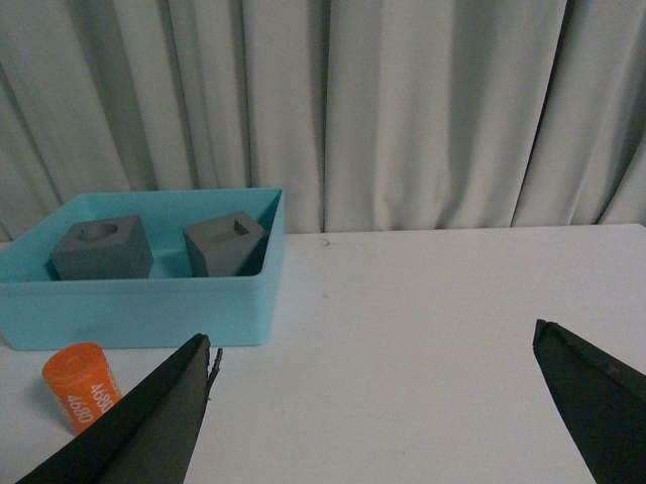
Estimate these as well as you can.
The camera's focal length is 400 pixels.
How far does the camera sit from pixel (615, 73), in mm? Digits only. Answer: 535
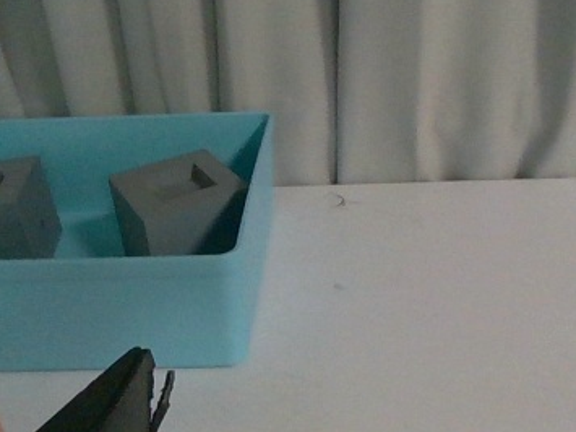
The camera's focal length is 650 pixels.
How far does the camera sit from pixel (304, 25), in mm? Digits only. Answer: 599
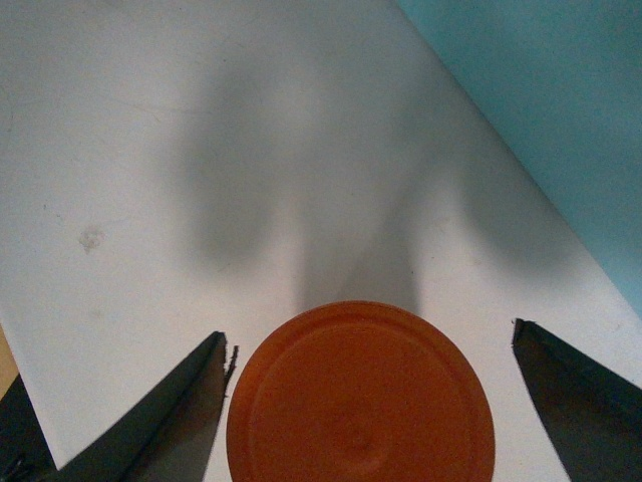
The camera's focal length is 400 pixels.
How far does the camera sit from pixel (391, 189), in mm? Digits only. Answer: 162
